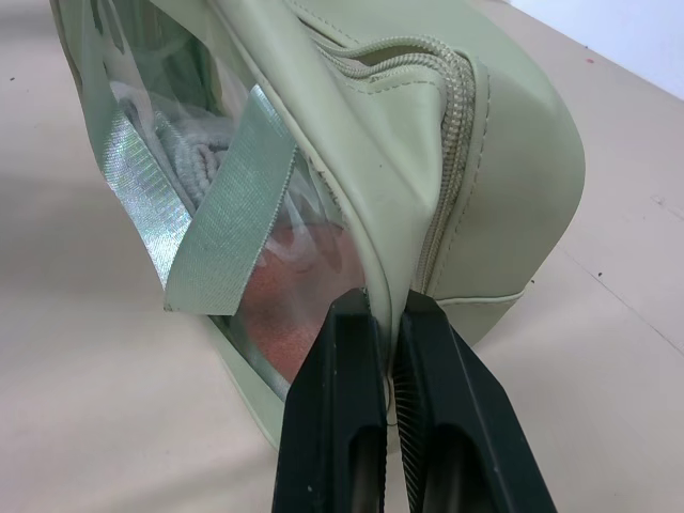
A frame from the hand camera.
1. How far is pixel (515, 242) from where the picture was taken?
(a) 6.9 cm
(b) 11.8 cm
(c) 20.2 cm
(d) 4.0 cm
(b) 11.8 cm
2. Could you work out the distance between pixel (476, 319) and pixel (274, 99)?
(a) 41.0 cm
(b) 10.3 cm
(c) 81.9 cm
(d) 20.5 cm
(b) 10.3 cm
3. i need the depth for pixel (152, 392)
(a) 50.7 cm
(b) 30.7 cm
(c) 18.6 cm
(c) 18.6 cm
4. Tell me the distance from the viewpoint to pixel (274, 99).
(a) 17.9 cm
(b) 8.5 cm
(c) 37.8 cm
(b) 8.5 cm
